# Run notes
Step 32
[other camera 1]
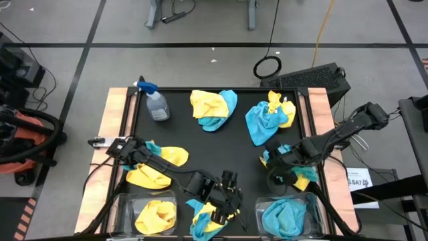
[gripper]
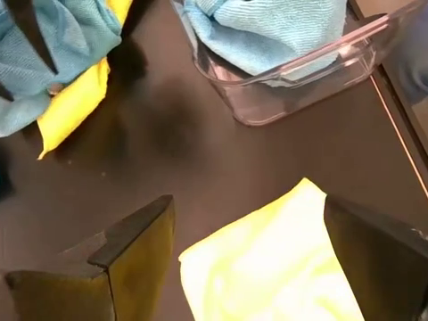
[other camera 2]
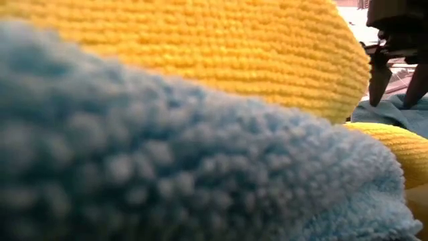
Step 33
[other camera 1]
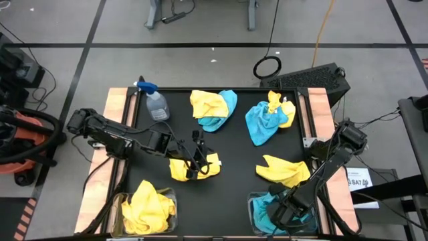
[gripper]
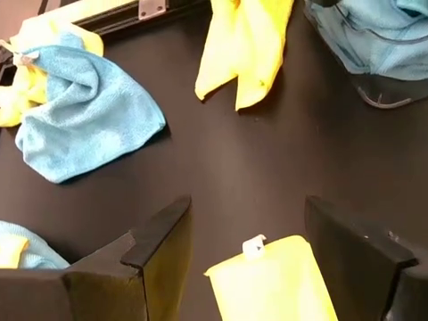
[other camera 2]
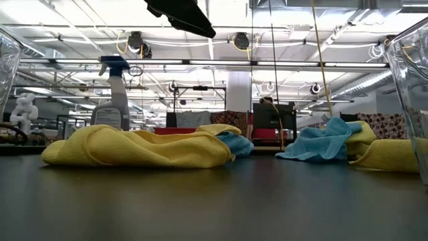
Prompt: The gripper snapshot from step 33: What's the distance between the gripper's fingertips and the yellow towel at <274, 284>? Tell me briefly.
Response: About 18.0 centimeters straight-line.

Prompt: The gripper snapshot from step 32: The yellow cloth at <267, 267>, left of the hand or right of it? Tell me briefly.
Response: I'm going with right.

